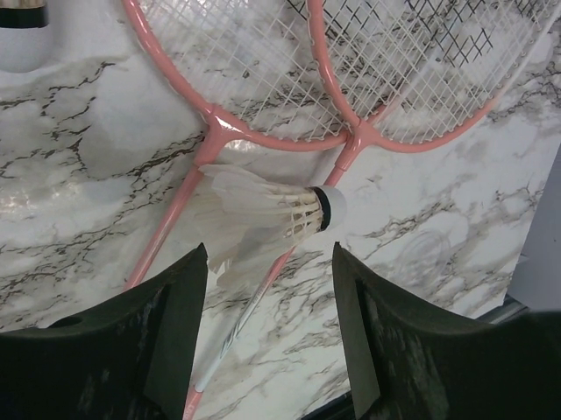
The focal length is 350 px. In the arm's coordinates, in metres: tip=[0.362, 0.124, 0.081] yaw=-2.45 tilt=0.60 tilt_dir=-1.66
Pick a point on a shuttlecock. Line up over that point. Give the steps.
Shuttlecock: pixel (250, 219)
Spot straight below the gripper: (260, 246)
Offset right in the picture ≈ -0.003 m
Offset up in the picture ≈ 0.014 m
Picture right, in the arm's axes = (cos(yaw), sin(yaw)) = (cos(-2.45), sin(-2.45)) = (-0.770, -0.638)
Picture up, in the arm's axes = (-sin(yaw), cos(yaw)) = (0.638, -0.770)
Move = offset right × picture right + offset up × picture up = -0.003 × (-0.770, -0.638) + 0.014 × (0.638, -0.770) = (0.011, -0.009) m
Goal = tip + move = (0.362, 0.124) + (0.011, -0.009) = (0.373, 0.115) m
Distance to move = √(0.011² + (-0.009)²) = 0.014 m
Lined up to begin with (within 0.02 m)? 0.014 < 0.02, so yes
